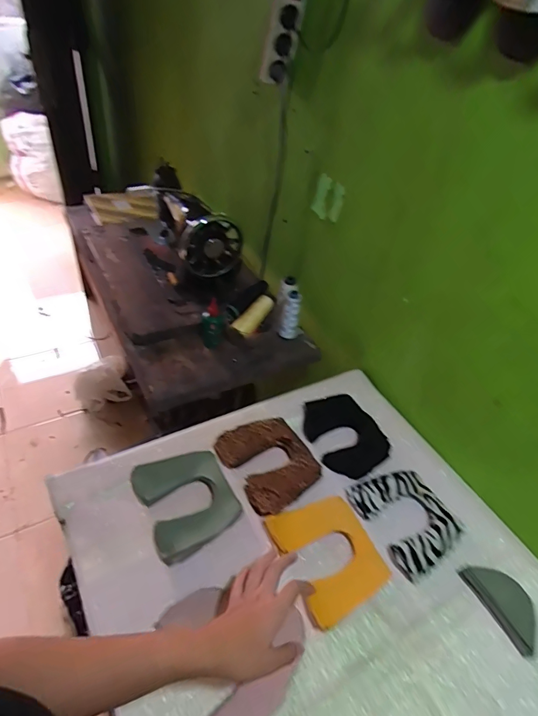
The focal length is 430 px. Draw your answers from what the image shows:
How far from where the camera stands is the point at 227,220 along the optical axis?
903 millimetres

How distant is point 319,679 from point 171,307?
2.454 feet

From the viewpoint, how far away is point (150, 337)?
35.97 inches

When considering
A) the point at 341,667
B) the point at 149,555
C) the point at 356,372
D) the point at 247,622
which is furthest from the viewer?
the point at 356,372

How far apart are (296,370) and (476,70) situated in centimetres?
60.9

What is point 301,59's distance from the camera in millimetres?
882

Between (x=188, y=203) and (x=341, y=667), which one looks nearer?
(x=341, y=667)

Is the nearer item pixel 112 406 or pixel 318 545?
pixel 318 545

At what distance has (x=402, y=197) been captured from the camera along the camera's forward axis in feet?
2.408

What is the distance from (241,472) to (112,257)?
0.725m

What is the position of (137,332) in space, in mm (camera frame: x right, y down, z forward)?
(-291, -57, 942)

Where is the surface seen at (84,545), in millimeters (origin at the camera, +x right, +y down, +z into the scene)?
(-261, 266, 605)

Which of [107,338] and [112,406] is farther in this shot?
[107,338]

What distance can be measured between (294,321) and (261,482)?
1.326ft

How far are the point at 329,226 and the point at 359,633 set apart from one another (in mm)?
752

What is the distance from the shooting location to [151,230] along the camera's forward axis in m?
1.230

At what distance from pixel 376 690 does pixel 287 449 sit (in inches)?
13.36

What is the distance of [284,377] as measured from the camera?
0.959 metres

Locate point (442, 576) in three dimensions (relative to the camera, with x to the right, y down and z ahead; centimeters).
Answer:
(24.6, 31.1, 60.5)

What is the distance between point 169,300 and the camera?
0.990 metres

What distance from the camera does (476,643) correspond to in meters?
0.557

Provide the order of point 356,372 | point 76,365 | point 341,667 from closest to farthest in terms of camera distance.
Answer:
point 341,667, point 356,372, point 76,365

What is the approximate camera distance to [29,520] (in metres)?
1.354
